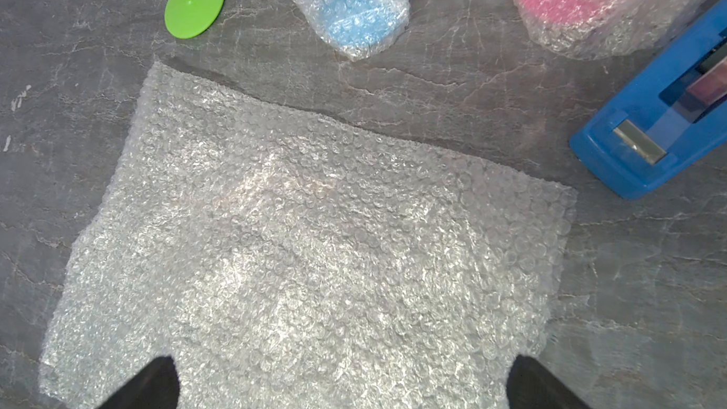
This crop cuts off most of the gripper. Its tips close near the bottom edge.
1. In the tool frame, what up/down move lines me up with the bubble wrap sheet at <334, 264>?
9.0 centimetres down
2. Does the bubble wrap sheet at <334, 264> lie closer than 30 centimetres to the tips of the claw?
yes
